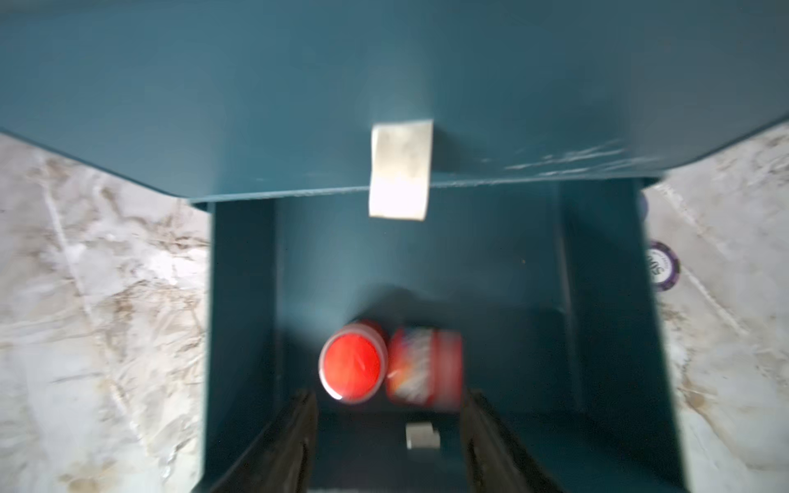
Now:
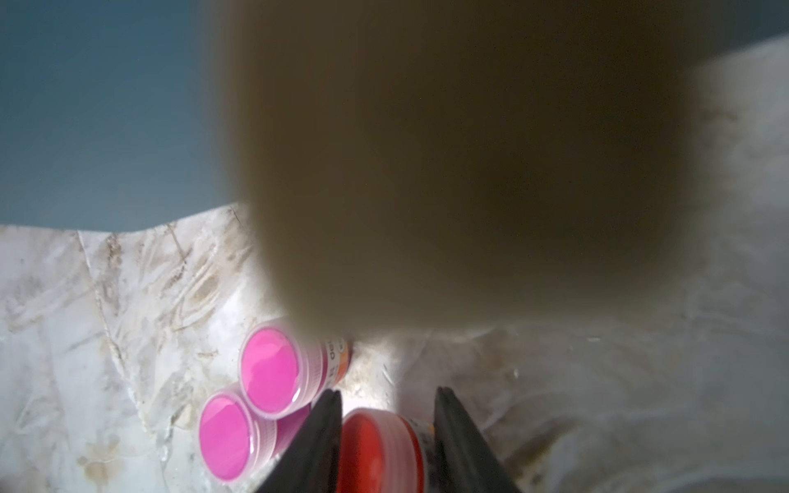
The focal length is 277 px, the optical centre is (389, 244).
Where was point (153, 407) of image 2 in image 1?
[157, 438]
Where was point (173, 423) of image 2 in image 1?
[177, 450]
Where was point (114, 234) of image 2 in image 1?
[124, 293]
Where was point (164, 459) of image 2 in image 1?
[165, 475]
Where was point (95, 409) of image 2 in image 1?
[87, 435]
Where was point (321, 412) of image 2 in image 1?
on the gripper
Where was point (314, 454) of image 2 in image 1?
on the gripper
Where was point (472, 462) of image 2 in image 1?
on the gripper
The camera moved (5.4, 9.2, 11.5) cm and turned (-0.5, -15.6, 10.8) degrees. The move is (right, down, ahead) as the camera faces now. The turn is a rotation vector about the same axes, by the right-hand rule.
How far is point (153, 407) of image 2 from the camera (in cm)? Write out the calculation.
Same point in image 1: (157, 438)
Lens distortion: small, but non-square pixels can throw off triangulation
Depth ~ 18.1 cm
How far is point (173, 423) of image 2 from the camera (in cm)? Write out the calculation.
Same point in image 1: (177, 450)
Lens distortion: small, but non-square pixels can throw off triangulation
Depth ~ 17.3 cm
